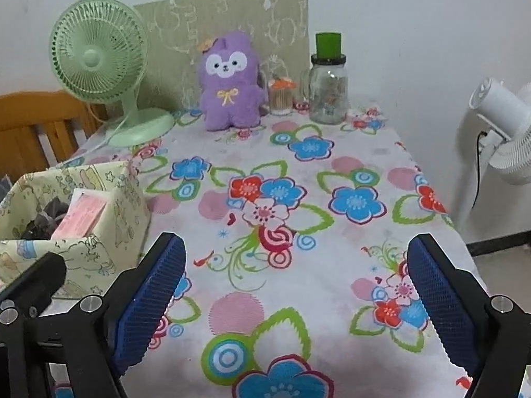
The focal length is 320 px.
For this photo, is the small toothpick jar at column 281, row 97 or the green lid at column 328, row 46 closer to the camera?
The green lid
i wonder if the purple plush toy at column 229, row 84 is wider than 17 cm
No
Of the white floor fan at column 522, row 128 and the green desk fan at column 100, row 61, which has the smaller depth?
The green desk fan
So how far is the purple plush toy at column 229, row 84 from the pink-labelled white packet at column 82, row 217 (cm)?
42.0 cm
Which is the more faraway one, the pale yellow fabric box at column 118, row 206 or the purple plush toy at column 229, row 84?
The purple plush toy
